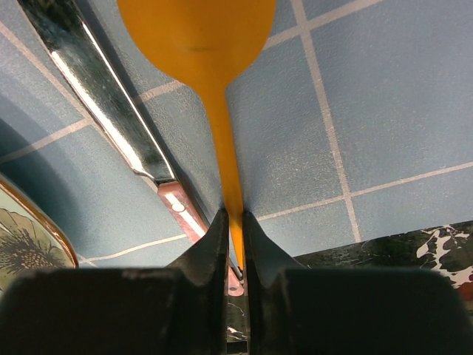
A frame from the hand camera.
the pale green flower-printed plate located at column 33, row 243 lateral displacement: 10.8 centimeters left.
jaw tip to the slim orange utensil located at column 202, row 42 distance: 9.1 centimeters.
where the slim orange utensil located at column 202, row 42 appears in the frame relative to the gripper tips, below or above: Above.
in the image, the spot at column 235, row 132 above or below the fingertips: Above.
